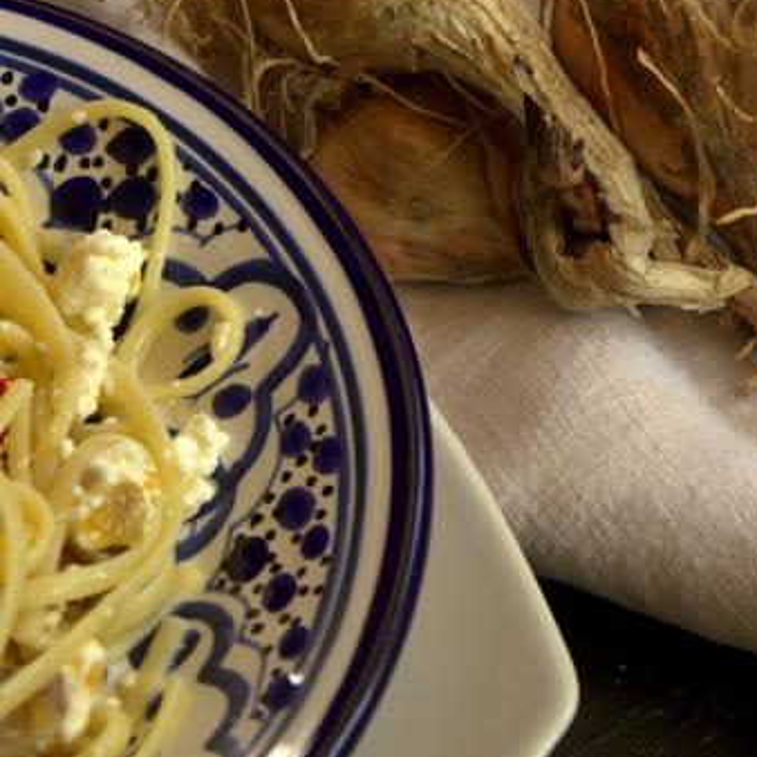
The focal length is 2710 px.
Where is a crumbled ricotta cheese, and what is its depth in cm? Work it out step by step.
Location: (97, 281)
Endpoints: (77, 330), (119, 234)
Size in the image = √((119 - 77)² + (330 - 234)²) = 105 px
Actual size ≈ 1.6 cm
Depth = focal length · actual size / size in the image = 2710 · 1.6 / 105 = 41.3 cm
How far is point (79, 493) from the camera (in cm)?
39.3
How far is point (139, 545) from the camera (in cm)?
38.5
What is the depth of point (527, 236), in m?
0.443
